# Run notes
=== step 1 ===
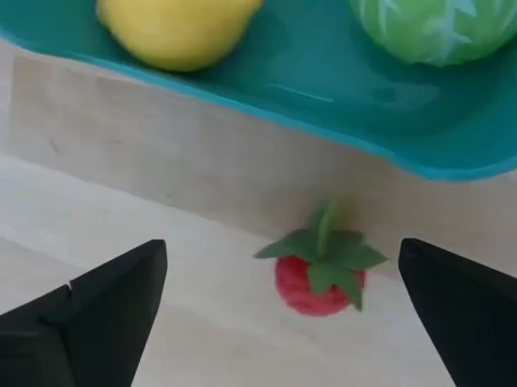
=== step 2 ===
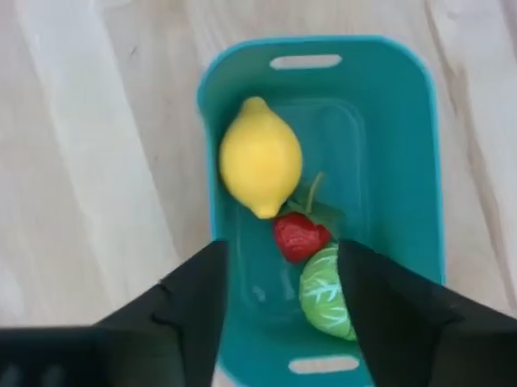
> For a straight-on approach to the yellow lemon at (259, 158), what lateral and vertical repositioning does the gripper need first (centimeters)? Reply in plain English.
Go 0.8 centimeters left and 1.6 centimeters up.
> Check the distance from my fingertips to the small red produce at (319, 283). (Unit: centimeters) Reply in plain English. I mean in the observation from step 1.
Around 1.3 centimeters to the small red produce at (319, 283).
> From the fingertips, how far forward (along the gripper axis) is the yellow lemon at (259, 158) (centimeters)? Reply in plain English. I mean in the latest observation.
Approximately 6.3 centimeters.
